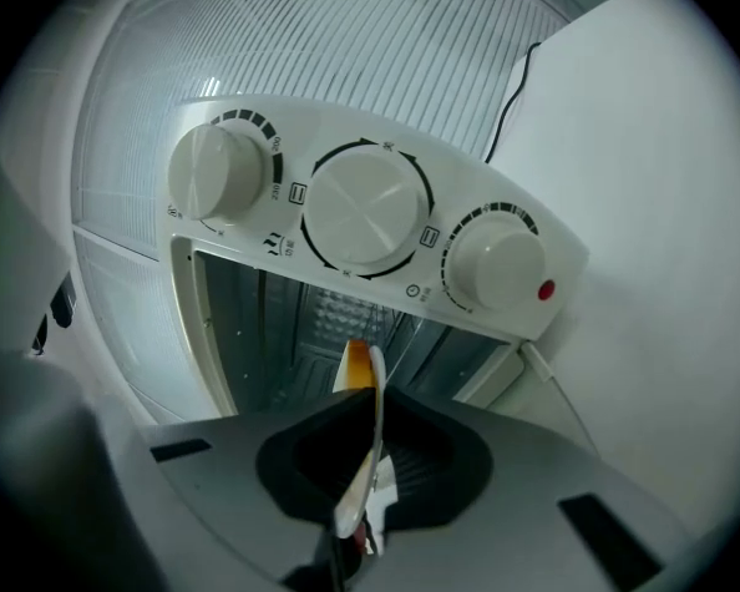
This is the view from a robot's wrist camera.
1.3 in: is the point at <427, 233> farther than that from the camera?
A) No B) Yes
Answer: B
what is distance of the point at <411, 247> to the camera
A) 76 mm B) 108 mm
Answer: A
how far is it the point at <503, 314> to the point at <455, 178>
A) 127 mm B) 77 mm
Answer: B
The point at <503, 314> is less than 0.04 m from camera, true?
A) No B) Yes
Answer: A
